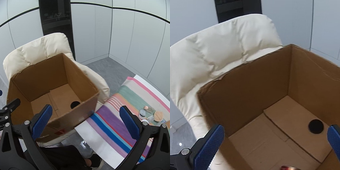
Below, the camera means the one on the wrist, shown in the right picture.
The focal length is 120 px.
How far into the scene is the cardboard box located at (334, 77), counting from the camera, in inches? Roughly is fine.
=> 10 in
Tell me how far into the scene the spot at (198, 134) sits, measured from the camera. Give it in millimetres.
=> 287 mm
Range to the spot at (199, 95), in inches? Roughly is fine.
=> 9 in
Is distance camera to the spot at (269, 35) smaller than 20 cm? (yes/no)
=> No
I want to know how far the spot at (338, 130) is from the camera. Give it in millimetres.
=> 80 mm
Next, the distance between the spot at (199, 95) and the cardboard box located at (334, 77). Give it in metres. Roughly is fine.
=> 0.32 m
